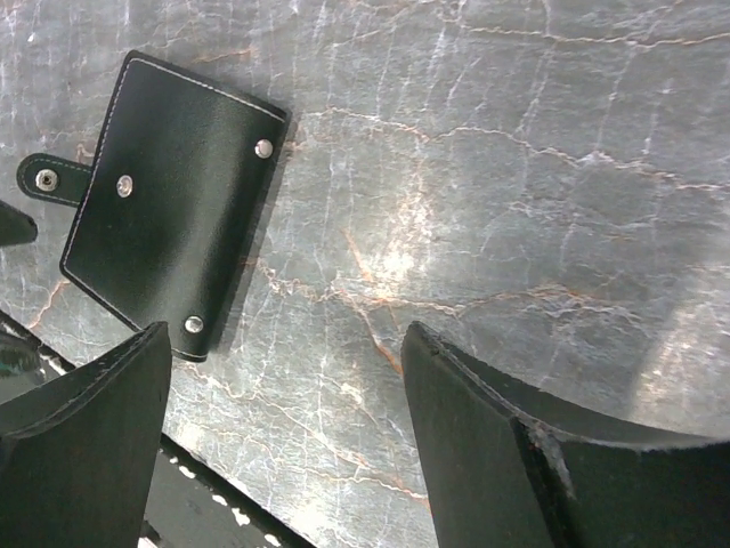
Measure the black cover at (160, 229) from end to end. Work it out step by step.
True size ≈ 10.2 cm
Edges: (129, 325), (210, 81)
Apparent size = √((210 − 129)² + (325 − 81)²) = 257 px
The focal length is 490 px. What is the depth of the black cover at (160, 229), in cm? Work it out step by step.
Distance = focal length × true size / apparent size = 490 × 10.2 / 257 = 19.4 cm
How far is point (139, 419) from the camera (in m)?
0.115
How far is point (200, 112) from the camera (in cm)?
18.7
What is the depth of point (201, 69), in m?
0.211
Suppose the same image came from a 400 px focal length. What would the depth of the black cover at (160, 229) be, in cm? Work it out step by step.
Distance = focal length × true size / apparent size = 400 × 10.2 / 257 = 15.9 cm
